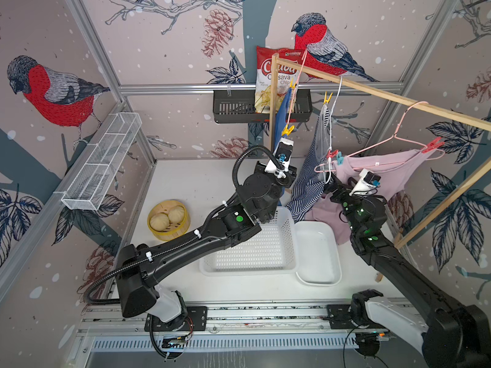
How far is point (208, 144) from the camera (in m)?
1.232
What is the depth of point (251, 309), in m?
0.783
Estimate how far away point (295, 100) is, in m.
0.894
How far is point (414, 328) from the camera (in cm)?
48.6
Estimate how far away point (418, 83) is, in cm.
88.6
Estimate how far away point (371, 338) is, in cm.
71.2
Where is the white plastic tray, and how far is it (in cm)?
(316, 258), 88.2 cm
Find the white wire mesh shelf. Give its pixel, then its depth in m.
(86, 191), 0.708 m
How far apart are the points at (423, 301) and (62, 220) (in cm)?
96.3
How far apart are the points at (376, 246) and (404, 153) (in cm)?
31.5
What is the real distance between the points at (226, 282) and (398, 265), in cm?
58.2
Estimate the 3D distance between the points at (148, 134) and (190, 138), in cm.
21.1
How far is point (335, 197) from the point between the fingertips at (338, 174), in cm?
11.0
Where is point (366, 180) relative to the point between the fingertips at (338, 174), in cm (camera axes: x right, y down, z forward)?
3.3, 1.6, -11.6
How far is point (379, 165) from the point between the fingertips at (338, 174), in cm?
12.5
